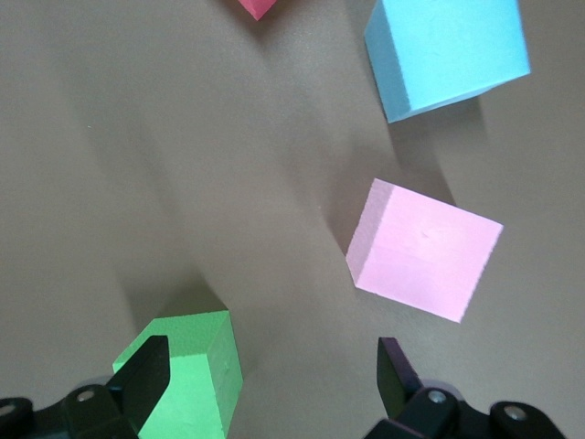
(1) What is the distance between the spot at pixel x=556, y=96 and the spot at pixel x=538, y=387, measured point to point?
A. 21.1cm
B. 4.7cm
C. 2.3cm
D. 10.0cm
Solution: A
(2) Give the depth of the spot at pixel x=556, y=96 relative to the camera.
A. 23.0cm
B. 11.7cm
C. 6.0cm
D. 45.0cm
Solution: A
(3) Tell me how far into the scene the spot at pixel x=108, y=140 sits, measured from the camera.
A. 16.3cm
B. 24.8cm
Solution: B
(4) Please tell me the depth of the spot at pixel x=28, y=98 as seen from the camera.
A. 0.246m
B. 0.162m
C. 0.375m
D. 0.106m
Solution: A
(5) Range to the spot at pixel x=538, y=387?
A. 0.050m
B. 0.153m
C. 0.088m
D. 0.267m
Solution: D
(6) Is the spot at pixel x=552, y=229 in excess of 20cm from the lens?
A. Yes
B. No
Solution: A
